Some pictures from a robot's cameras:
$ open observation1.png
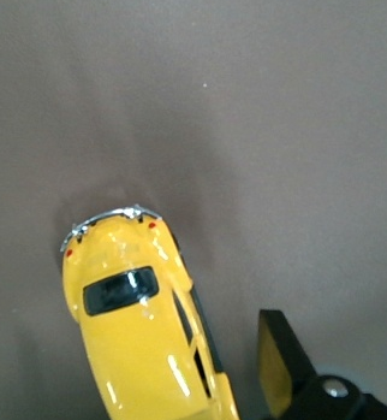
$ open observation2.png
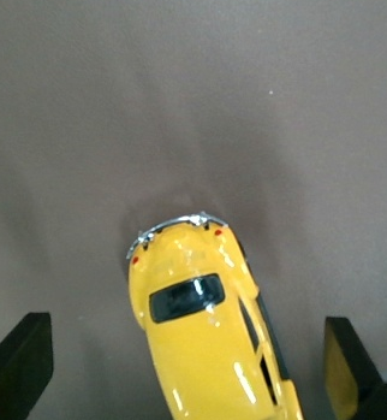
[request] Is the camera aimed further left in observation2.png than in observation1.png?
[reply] yes
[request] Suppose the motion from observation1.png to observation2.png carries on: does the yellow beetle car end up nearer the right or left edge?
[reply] right
